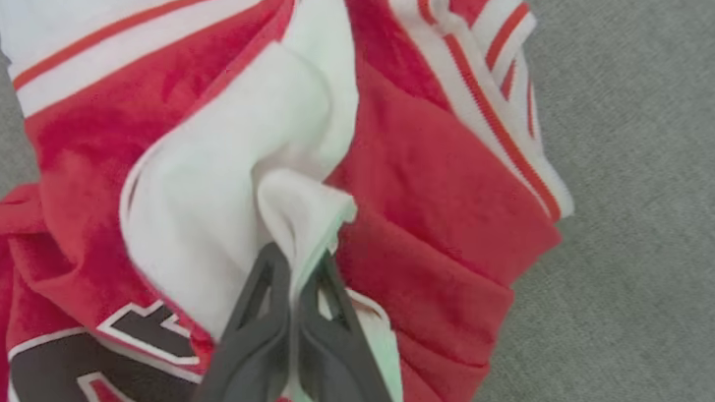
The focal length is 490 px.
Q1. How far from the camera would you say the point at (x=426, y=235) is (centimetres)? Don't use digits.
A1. Fifteen centimetres

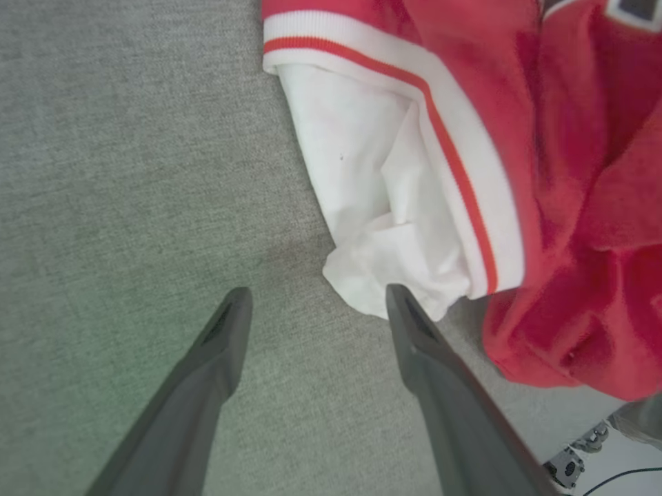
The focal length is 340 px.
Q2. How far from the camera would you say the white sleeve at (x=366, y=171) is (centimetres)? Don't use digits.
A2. Thirteen centimetres

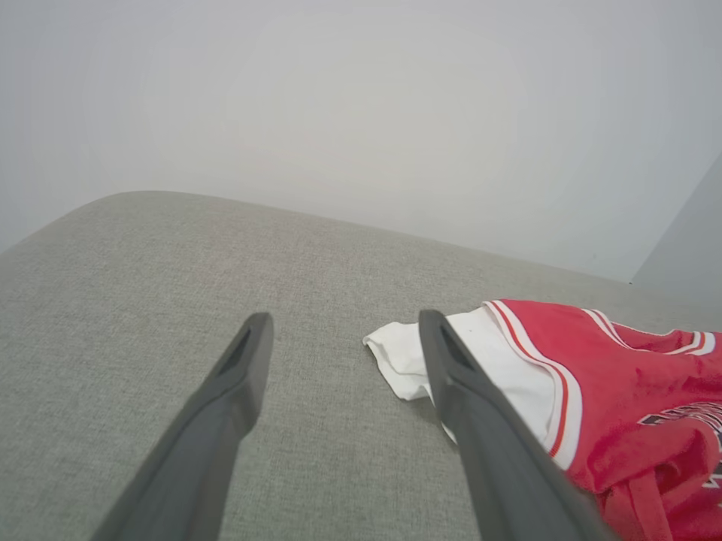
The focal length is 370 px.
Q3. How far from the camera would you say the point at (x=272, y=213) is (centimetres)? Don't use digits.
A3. Forty-six centimetres

